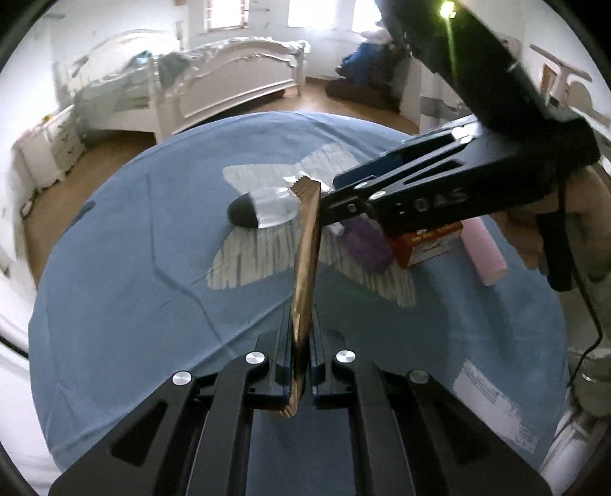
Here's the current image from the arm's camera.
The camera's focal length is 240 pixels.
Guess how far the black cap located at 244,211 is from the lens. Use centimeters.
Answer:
The depth is 17.5 centimeters.
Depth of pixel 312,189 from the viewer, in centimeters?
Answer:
11.5 centimeters, roughly.
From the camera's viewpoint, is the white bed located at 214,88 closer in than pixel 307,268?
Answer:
No.
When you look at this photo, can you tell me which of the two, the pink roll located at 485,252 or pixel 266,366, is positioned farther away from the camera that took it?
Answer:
My answer is the pink roll located at 485,252.
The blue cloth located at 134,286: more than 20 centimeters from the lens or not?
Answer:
No.
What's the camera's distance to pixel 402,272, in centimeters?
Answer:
About 16.0 centimeters from the camera.
